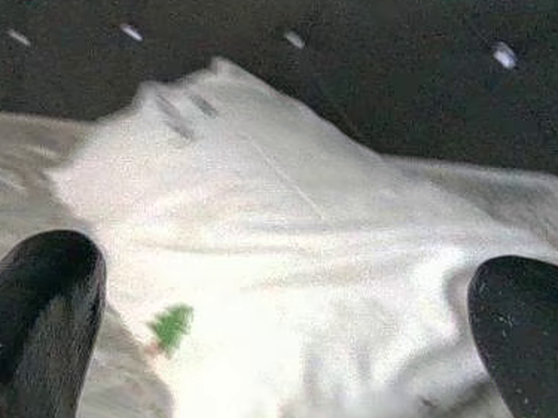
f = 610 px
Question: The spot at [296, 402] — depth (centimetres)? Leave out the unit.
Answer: 42

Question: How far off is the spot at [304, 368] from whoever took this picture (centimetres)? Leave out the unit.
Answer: 42

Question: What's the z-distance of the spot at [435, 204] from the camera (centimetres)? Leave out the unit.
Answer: 47

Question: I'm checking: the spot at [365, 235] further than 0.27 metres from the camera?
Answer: Yes

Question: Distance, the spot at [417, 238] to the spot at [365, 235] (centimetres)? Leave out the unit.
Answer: 4

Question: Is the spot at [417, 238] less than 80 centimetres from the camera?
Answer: Yes

